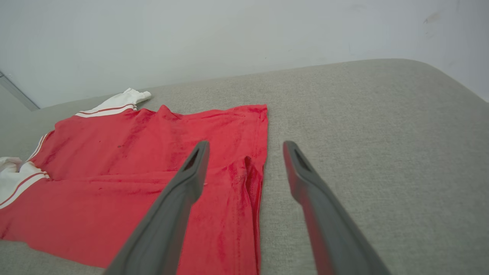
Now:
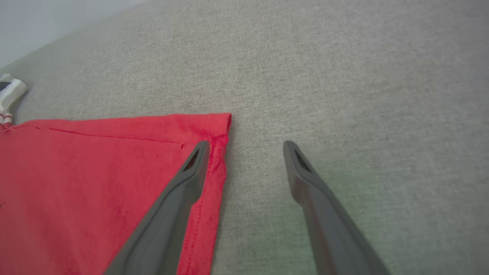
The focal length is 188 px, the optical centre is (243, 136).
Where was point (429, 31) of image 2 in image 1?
[398, 116]
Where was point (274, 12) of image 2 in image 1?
[308, 96]
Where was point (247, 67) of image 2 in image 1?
[293, 122]
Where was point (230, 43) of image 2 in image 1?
[282, 109]
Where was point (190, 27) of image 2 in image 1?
[255, 97]
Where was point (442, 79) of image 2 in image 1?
[406, 139]
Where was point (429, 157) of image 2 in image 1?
[401, 176]
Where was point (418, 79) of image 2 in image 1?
[393, 138]
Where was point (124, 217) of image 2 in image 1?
[213, 195]
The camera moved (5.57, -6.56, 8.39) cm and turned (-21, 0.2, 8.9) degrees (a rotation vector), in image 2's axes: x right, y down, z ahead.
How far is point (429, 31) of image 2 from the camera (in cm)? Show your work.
Same point in image 1: (398, 116)
Lens distortion: too large to triangulate
Depth by eye ~ 13.1 cm
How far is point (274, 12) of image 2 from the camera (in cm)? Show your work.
Same point in image 1: (308, 96)
Lens distortion: small
Without the rotation = (308, 96) rotated by (21, -0.2, -8.9) degrees = (305, 2)
Disparity in x = 305 - 274 = 31 px
Pixels from centre = 305 - 243 = 62 px
Depth = (focal length * move right - pixels from centre * move ahead) / disparity = (188 * 5.57 - 62 * 8.39) / 31 = (1047.16 - 520.18) / 31 = 526.98 / 31 = 17.0 cm
